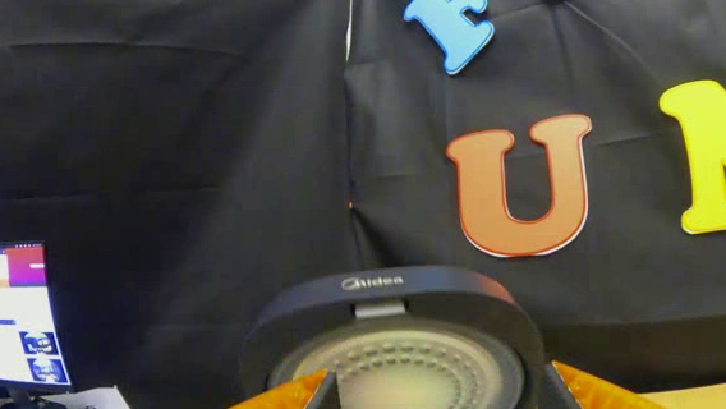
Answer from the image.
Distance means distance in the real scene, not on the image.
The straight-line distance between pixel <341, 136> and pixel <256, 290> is 18.9 inches.
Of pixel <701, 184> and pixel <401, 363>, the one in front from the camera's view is pixel <401, 363>.
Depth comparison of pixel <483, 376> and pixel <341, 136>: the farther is pixel <341, 136>.
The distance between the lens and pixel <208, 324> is 32.4 inches.
